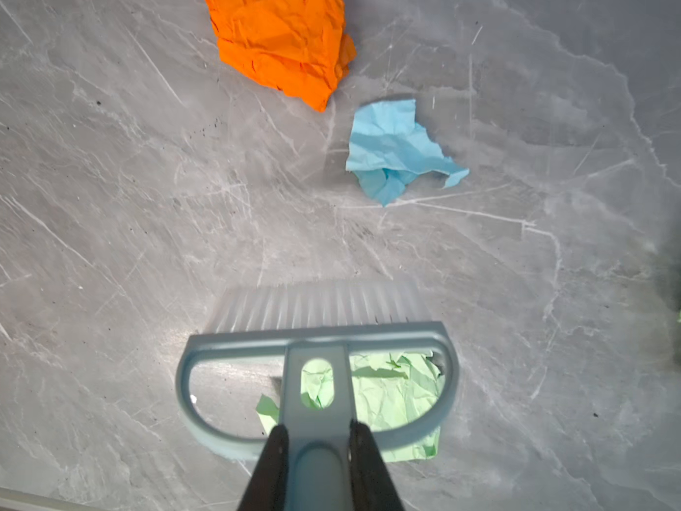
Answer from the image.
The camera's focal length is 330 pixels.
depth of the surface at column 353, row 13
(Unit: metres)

About 0.226 metres

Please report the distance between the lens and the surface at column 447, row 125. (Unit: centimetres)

About 23.6 centimetres

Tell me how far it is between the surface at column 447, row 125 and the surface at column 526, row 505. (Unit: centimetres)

About 28.8 centimetres

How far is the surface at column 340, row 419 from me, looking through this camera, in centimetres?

About 8.9 centimetres

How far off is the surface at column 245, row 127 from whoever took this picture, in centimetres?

About 24.0 centimetres

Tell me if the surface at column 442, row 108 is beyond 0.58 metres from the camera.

No

